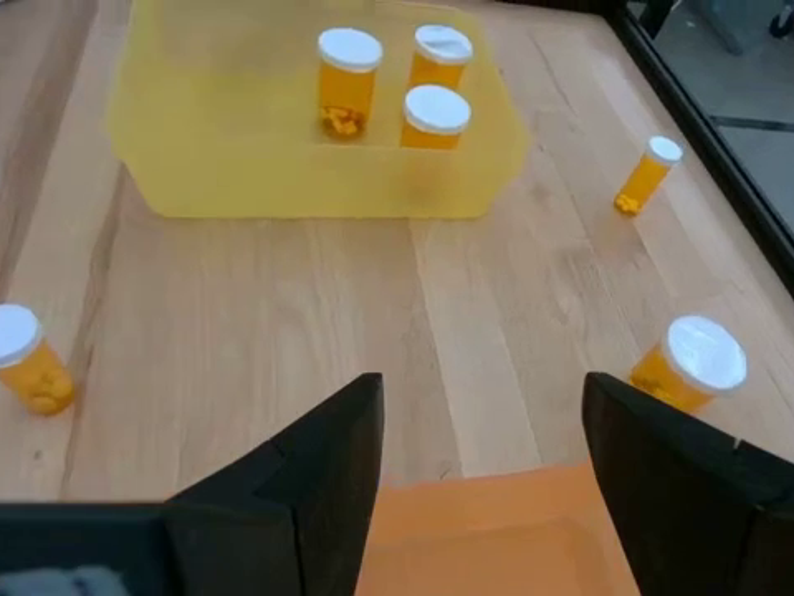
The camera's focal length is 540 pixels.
- Work out how the tool tip must move in its own frame to touch the small amber medicine bottle near (x=440, y=42). (Unit: inches) Roughly is fine. Say it as you would aloud.
- Left zero inches, up four inches, forward fourteen inches.
- How much should the hand move in the plane at right angles to the fingers to point right at the yellow bin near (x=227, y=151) in inches? Roughly is fine. Say it as you would aloud.
- Left five inches, up one inch.
- Tell the distance of the fingers tips to the white-capped amber medicine bottle near (x=0, y=333). (Unit: inches) Roughly is fine. Say it as you would aloud.
- Eight inches.
